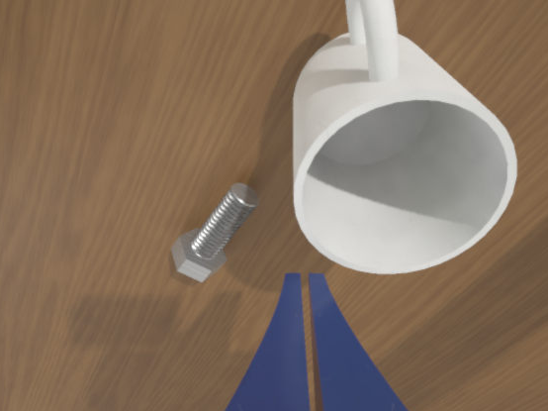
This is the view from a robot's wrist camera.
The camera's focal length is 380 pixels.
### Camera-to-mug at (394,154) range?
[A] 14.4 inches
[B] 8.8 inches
[B] 8.8 inches

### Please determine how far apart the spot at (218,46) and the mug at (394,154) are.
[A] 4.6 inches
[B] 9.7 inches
[A] 4.6 inches

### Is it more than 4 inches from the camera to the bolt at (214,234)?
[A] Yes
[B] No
[A] Yes

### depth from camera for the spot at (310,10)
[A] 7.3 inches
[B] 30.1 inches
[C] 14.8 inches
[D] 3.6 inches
[A] 7.3 inches

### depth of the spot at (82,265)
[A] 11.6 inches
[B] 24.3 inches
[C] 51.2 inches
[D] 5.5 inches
[A] 11.6 inches

